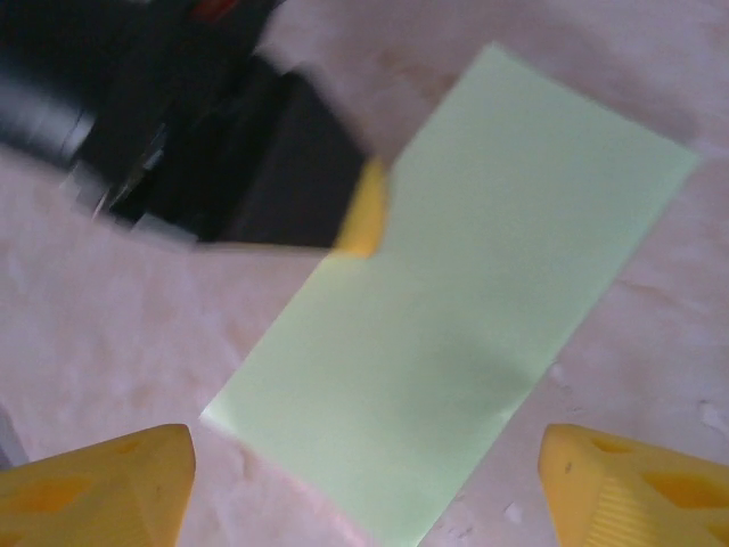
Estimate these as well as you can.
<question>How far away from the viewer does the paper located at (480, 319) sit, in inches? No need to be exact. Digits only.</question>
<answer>7</answer>
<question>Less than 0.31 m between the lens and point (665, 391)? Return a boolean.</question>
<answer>True</answer>
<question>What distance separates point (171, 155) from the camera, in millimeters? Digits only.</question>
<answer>121</answer>
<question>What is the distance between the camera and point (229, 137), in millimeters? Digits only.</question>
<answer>127</answer>
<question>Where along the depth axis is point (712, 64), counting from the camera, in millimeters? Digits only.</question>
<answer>186</answer>
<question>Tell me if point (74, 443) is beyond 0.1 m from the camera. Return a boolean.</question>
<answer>True</answer>
